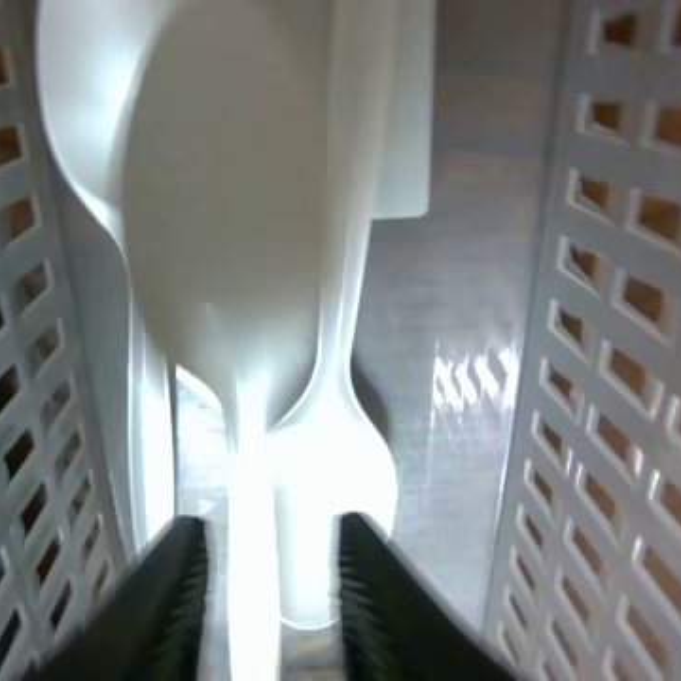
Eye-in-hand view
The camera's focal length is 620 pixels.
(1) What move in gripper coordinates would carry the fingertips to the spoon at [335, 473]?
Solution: right 0.018 meters, down 0.024 meters, forward 0.054 meters
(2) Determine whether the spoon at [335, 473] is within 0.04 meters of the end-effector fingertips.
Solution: no
